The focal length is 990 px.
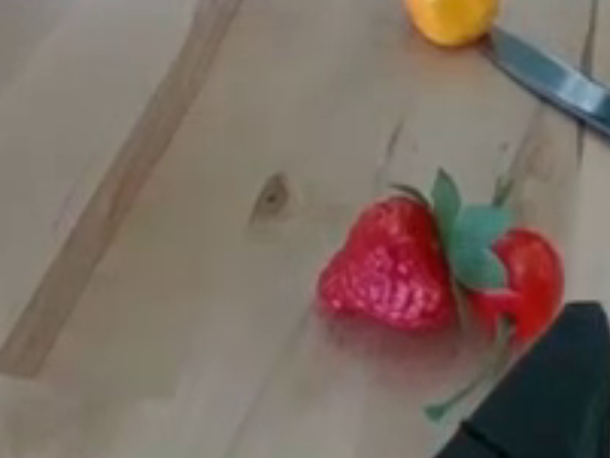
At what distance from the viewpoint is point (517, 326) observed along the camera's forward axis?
9.20 inches

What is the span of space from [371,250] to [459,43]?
11.1 centimetres

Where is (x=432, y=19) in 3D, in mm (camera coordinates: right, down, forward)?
(41, -67, 313)

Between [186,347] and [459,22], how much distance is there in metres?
0.14

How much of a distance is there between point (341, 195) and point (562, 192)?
6.2 centimetres

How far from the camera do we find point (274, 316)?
0.25 metres

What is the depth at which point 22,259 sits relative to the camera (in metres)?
0.27

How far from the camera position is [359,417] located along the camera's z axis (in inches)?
9.03

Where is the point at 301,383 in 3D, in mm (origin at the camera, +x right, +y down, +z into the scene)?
(0, 36, 238)

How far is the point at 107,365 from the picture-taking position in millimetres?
247

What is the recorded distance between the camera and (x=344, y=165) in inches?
11.31

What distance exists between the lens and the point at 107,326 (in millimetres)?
255

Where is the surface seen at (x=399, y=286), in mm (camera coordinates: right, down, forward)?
(22, 13, 231)

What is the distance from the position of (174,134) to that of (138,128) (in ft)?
0.04

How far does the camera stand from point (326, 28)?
0.33 meters

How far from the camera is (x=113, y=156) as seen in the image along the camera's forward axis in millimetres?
296

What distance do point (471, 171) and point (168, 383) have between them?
102 mm

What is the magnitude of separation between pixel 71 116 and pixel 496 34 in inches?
5.28
